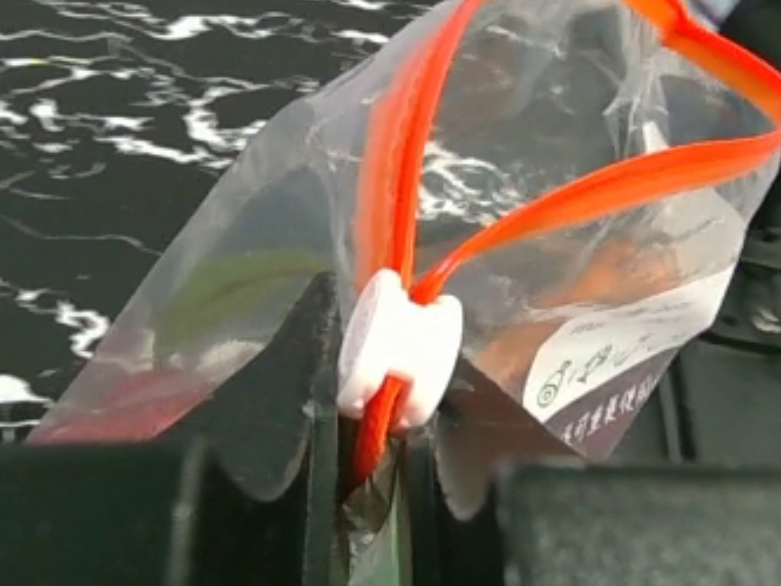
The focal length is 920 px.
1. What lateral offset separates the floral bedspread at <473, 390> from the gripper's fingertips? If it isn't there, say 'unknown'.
unknown
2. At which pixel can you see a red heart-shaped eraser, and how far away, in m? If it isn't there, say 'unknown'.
unknown
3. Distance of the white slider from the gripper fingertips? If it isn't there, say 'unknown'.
0.060 m
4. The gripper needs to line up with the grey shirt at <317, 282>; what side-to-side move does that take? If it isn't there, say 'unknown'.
unknown
